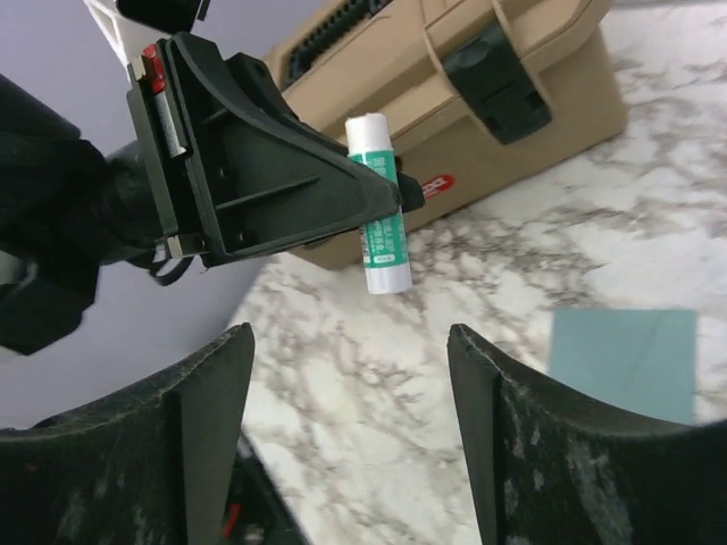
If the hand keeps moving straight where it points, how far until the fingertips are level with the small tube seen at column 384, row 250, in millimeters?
46 millimeters.
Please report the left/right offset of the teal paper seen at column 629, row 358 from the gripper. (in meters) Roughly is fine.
Right 0.22 meters.
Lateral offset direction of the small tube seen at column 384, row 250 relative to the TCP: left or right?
Right.
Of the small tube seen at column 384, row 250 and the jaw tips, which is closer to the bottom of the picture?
The jaw tips.
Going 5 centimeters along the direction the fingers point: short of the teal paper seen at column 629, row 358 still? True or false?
True.
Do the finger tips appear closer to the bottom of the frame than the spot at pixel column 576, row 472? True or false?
False.
